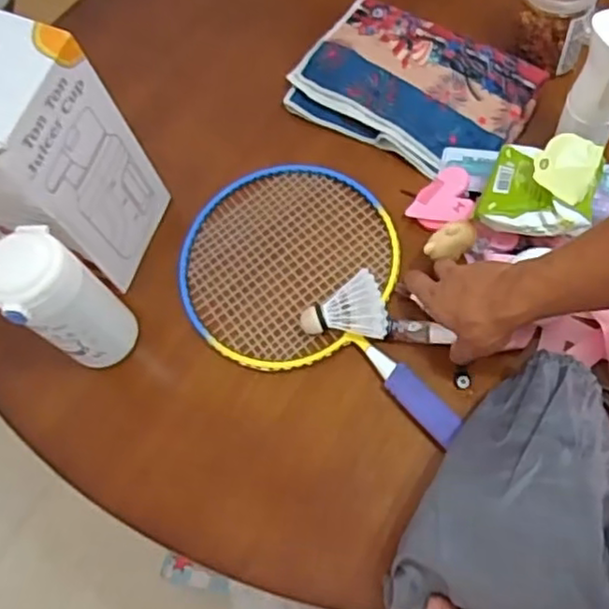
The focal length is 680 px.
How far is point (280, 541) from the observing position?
60.2 centimetres

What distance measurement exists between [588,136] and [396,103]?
0.218m

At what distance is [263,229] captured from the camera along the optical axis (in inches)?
28.43

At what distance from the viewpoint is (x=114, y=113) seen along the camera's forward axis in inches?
23.90

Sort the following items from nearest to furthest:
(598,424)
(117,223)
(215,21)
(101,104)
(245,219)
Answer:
(598,424) → (101,104) → (117,223) → (245,219) → (215,21)

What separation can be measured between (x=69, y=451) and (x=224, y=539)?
6.17 inches

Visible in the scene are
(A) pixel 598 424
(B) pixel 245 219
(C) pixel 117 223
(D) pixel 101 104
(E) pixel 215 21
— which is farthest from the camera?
(E) pixel 215 21

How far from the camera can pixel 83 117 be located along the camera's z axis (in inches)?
22.23

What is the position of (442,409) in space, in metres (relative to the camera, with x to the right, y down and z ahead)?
(0.125, 0.093, 0.611)

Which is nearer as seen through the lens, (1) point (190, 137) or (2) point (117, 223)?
(2) point (117, 223)

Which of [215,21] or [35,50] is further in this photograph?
[215,21]

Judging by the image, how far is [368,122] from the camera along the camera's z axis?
73.5cm

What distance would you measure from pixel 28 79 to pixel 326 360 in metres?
0.347

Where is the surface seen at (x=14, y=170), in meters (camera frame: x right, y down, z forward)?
(-0.206, -0.098, 0.509)

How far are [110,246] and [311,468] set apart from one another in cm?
27.7

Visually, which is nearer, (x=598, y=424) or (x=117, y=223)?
(x=598, y=424)

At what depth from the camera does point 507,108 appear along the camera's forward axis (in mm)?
715

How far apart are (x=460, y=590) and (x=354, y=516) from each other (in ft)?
0.432

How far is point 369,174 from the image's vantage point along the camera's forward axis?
2.405ft

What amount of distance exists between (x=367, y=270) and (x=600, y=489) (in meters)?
0.291

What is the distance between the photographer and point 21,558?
1.498m

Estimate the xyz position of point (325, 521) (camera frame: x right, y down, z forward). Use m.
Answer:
(0.020, 0.183, 0.605)

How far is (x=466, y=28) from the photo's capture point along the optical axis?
0.796 meters
